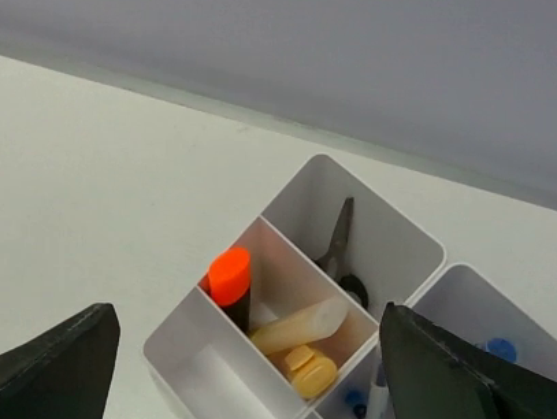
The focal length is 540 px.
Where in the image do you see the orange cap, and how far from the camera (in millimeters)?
(230, 275), 295 millimeters

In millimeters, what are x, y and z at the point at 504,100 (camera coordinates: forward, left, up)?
(431, -174, 84)

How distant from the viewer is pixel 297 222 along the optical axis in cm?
34.6

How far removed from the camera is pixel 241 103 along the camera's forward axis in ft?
1.747

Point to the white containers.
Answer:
(193,411)

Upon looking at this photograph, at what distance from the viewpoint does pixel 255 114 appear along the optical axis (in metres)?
0.525

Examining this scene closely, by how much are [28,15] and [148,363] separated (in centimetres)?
41.0

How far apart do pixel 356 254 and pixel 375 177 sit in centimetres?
14.8

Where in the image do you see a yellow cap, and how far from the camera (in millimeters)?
(311,371), 263 millimeters

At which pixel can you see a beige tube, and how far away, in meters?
(299,322), 0.296 meters

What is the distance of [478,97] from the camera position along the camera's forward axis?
436 millimetres

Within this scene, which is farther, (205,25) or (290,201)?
(205,25)

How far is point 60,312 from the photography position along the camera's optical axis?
38.9 cm

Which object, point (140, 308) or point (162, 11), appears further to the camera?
point (162, 11)

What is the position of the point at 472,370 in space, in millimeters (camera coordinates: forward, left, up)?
(93, -33, -28)

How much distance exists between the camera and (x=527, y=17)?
14.55 inches

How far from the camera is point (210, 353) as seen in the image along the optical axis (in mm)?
372

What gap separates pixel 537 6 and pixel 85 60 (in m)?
0.412

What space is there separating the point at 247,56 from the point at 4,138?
0.766ft

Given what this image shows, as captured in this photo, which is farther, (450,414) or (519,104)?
(519,104)

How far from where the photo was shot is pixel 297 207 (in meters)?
0.333
